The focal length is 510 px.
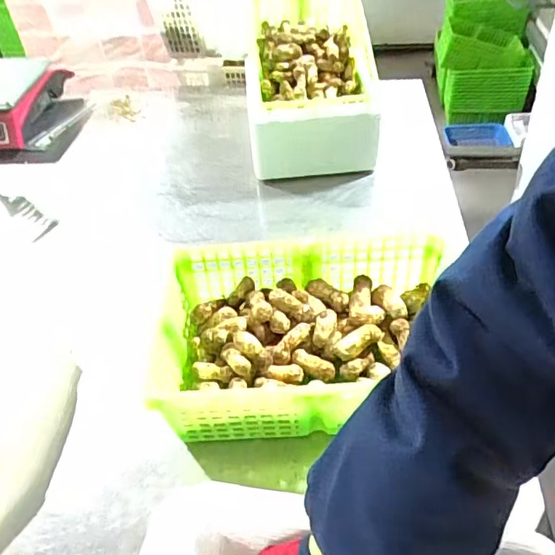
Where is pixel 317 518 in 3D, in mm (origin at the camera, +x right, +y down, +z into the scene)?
(25, 150, 316)

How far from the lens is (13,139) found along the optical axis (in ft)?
3.227

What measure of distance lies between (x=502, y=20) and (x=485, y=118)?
369 millimetres

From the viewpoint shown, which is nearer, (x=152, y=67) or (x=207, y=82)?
(x=207, y=82)

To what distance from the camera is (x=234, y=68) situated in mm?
1136

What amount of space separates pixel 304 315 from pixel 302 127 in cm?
36.4

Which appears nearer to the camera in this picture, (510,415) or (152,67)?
(510,415)

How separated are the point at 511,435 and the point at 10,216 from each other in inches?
34.55

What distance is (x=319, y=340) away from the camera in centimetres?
57.8

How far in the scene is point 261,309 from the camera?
1.939 ft

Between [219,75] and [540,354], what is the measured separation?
3.385 ft

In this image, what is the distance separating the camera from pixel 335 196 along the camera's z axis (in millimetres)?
861

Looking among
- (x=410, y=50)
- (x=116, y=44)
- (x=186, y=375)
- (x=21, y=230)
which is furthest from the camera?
(x=410, y=50)

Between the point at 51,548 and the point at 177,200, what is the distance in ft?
1.786

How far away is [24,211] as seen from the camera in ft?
2.921

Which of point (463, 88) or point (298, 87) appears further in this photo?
point (463, 88)

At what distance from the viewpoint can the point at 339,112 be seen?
2.643 feet

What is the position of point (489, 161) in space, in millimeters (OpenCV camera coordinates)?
(819, -446, 1951)

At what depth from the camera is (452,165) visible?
6.367 feet

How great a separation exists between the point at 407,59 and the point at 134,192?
1.719 meters

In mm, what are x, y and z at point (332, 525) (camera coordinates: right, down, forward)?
(33, 148, 302)

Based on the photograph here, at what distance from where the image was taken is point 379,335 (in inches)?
22.99

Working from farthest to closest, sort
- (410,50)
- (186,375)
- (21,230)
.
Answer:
(410,50), (21,230), (186,375)
